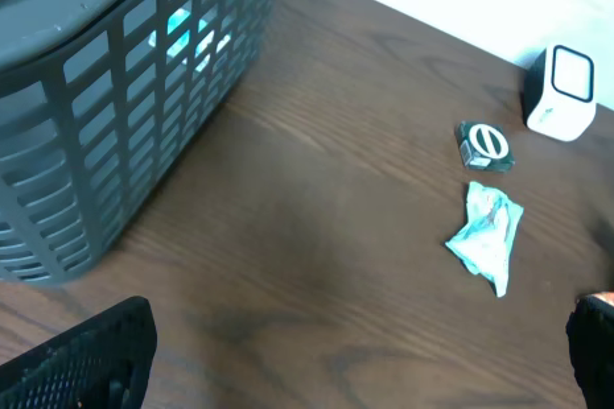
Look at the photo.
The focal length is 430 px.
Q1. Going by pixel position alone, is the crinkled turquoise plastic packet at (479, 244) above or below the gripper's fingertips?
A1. above

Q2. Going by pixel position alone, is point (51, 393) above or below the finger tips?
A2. below

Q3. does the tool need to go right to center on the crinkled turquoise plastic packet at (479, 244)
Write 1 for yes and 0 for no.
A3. 1

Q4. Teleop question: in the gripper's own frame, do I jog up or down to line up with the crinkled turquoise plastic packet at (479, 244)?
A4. down

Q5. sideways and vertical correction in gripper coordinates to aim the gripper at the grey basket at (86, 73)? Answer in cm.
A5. 11.3 cm to the left / 3.1 cm up

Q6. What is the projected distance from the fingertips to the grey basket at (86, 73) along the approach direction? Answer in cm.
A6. roughly 10.7 cm

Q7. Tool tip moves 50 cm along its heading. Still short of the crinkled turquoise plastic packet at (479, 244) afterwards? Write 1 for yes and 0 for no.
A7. 0

